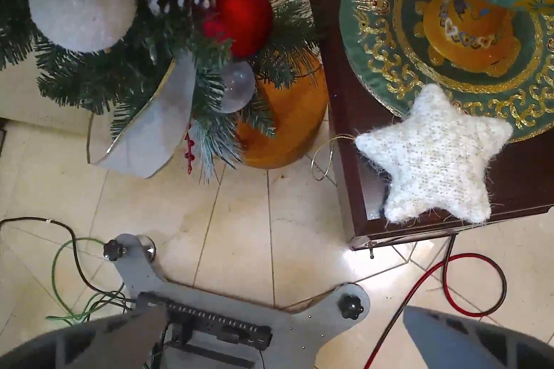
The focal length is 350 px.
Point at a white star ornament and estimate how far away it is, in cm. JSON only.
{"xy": [434, 155], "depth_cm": 26.5}
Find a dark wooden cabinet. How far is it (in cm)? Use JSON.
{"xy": [528, 182], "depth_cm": 29.7}
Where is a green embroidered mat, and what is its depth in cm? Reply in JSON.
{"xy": [379, 29], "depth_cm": 33.0}
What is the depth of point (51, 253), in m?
1.15
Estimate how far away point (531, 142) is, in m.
0.30
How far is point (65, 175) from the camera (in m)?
1.18
